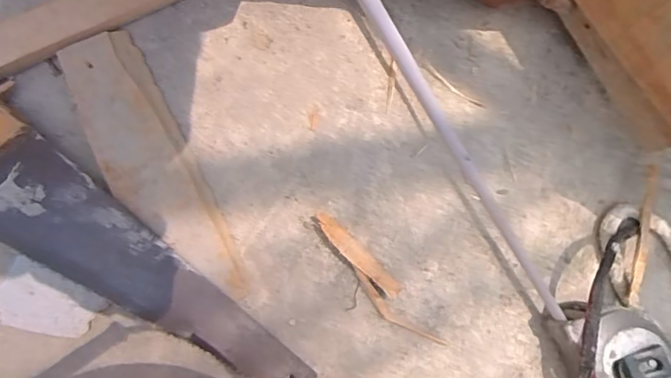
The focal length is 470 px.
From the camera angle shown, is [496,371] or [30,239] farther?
[496,371]

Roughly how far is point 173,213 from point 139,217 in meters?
0.023

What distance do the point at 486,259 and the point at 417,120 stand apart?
113 mm

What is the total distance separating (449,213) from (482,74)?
0.114 meters

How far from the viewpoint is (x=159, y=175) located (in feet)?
1.061

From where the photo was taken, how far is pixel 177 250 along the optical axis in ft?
1.036

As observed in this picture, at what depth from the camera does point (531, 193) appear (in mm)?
376

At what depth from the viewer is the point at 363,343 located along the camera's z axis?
340 mm

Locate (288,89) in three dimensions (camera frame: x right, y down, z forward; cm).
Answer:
(-3.8, -7.7, 36.0)

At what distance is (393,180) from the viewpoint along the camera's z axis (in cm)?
35.9

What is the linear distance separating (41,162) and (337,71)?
22.9 cm

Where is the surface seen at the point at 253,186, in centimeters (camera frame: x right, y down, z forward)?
(-6.2, -0.2, 34.5)

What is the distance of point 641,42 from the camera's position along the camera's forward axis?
1.054 feet

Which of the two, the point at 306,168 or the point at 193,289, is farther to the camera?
the point at 306,168

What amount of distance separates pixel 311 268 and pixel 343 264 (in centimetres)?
2.3

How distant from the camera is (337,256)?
0.345 metres

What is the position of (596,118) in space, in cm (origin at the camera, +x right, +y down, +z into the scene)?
(19.6, -5.5, 39.2)

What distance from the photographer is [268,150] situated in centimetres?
35.1

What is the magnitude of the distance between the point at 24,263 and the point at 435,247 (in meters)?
0.287

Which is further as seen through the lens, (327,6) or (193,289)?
(327,6)

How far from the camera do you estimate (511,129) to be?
1.253ft
